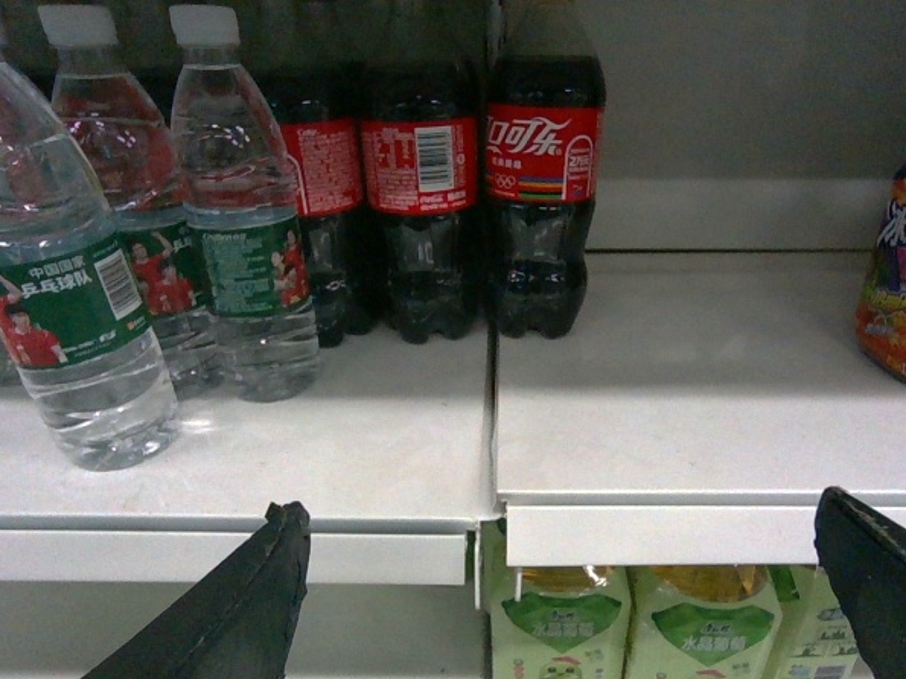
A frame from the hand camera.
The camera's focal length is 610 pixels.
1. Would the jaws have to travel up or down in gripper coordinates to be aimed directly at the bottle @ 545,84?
up
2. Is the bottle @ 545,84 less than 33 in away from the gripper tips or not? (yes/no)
yes
